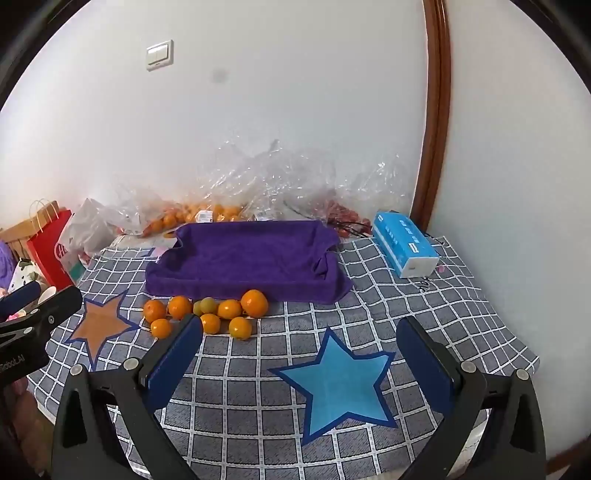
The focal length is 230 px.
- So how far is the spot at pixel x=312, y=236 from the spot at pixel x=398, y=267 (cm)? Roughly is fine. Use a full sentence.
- Going straight from the spot at pixel x=312, y=236 to the spot at pixel x=398, y=267 covers 20 cm.
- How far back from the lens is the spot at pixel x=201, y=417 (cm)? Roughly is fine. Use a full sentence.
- The spot at pixel x=201, y=417 sits 20 cm from the camera.
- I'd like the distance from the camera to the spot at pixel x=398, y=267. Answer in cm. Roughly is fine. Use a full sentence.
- The range from the camera to the spot at pixel x=398, y=267 is 41 cm.
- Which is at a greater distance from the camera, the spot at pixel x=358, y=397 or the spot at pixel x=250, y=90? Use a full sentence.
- When the spot at pixel x=358, y=397 and the spot at pixel x=250, y=90 are compared by camera distance, the farther is the spot at pixel x=250, y=90.
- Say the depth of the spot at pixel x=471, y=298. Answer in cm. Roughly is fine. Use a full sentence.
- Relative to the camera, the spot at pixel x=471, y=298 sits at a depth of 36 cm.
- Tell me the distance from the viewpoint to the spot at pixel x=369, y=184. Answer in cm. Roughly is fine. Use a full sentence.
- The spot at pixel x=369, y=184 sits 57 cm from the camera.
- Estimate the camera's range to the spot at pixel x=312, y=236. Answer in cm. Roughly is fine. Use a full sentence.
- In this image, the depth of the spot at pixel x=312, y=236 is roughly 50 cm.
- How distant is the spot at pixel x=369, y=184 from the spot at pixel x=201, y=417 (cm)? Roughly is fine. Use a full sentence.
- distance from the spot at pixel x=201, y=417 to the spot at pixel x=369, y=184 is roughly 60 cm
